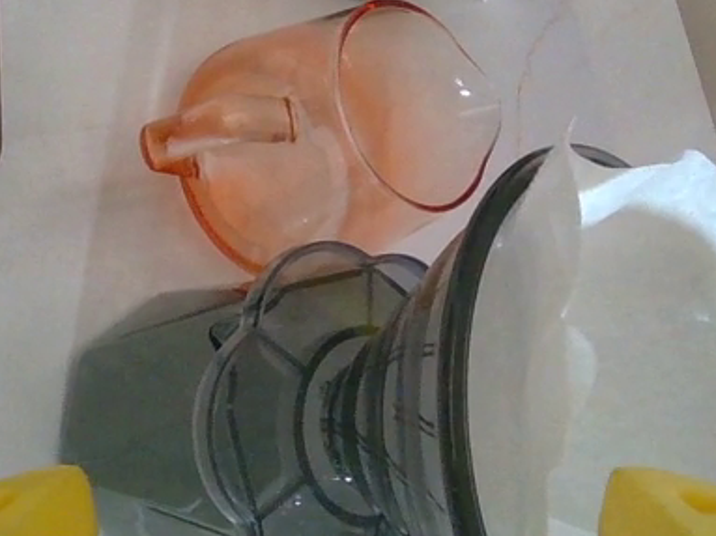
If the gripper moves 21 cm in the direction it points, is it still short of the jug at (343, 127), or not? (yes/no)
no
